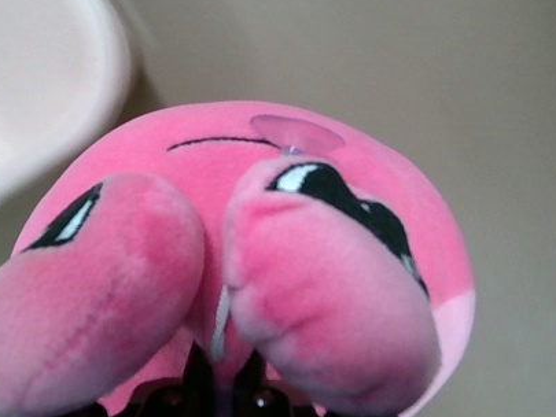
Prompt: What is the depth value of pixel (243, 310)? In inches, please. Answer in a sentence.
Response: The z-distance from the camera to pixel (243, 310) is 4.4 in.

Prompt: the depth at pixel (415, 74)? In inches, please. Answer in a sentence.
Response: Pixel (415, 74) has a depth from the camera of 16.4 in.

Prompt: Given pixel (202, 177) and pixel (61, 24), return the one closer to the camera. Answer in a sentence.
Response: Looking at pixel (202, 177) and pixel (61, 24), what sits nearer the lens is pixel (202, 177).

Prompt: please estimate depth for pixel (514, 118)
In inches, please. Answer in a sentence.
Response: The range from the camera to pixel (514, 118) is 16.8 in.

